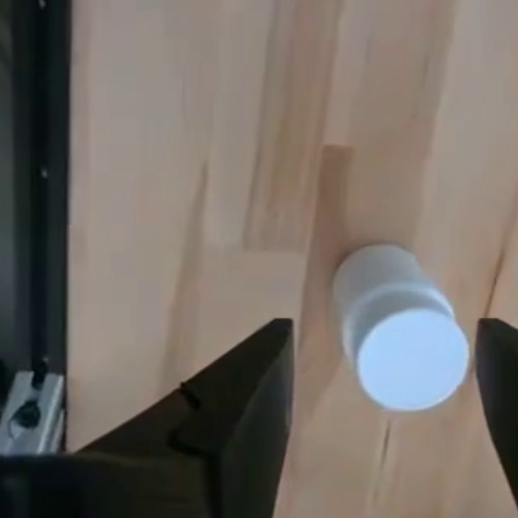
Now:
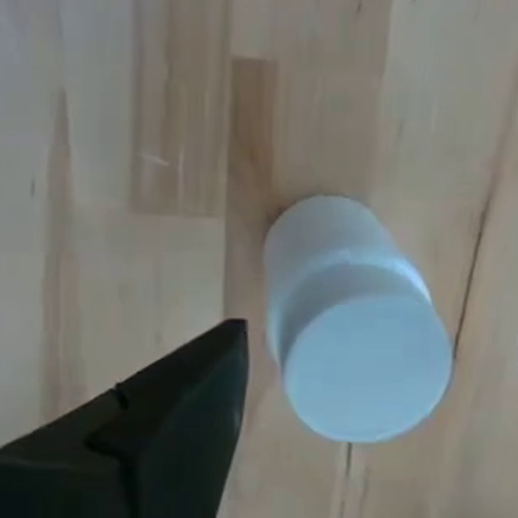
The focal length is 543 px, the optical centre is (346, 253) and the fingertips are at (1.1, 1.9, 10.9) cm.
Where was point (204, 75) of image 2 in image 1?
[303, 156]
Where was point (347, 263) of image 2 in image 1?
[395, 293]
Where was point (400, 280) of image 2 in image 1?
[438, 302]
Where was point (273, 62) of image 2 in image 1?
[352, 148]
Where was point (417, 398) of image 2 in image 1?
[443, 384]
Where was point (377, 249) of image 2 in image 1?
[417, 283]
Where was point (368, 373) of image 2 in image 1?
[414, 362]
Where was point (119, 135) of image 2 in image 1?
[240, 195]
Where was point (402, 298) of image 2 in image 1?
[433, 315]
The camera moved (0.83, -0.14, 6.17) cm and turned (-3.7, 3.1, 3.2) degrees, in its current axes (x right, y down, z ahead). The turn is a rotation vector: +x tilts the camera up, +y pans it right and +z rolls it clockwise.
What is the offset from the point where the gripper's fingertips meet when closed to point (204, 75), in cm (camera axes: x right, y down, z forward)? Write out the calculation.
In image 1: (303, 156)
Lens distortion: small
Without the rotation = (303, 156) rotated by (3.7, -3.1, -3.2) degrees = (266, 122)
Parallax in x = 266 − 204 = 62 px
Pixels from centre = 266 − 346 = -80 px
Depth = (focal length × move right − pixels from centre × move ahead) ÷ parallax = (543 × 0.83 − (-80) × 6.17) ÷ 62 = (450.69 − (-493.6)) ÷ 62 = 944.29 ÷ 62 = 15.2 cm
Right of the camera = (x − centre x) × depth ÷ focal length = (204 − 346) × 15.2 ÷ 543 = -4.0 cm
Down from the camera = (y − centre y) × depth ÷ focal length = (75 − 253) × 15.2 ÷ 543 = -5.0 cm
From the fingertips = (right, down, depth) − fingertips = (-4.0, -5.0, 15.2) − (1.1, 1.9, 10.9) = (-5.1, -6.9, 4.3) cm
Would closing now pinch that exact spot? no
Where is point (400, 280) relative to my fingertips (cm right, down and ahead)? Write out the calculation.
In image 1: (438, 302)
Lens distortion: small, but the shift is too small to rely on once the turn is undone
Depth by eye ≈ 11.0 cm
Right of the camera = (x − centre x) × depth ÷ focal length = (400 − 346) × 11.0 ÷ 543 = 1.1 cm
Down from the camera = (y − centre y) × depth ÷ focal length = (280 − 253) × 11.0 ÷ 543 = 0.5 cm
From the fingertips = (right, down, depth) − fingertips = (1.1, 0.5, 11.0) − (1.1, 1.9, 10.9) = (0.0, -1.4, 0.1) cm
Would closing now pinch that exact spot? maybe
